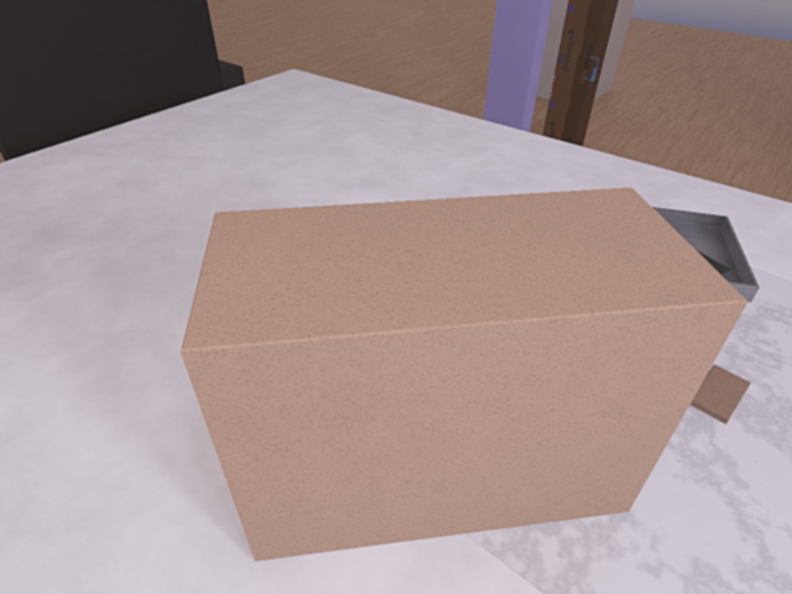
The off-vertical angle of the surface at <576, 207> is 90°.
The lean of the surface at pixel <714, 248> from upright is 90°.
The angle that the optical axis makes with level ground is 39°.
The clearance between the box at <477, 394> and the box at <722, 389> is 8.8 cm.
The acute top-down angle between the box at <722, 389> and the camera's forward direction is 44°.
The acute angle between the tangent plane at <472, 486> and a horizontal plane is 90°.
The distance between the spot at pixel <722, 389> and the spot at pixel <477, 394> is 27.8 cm.
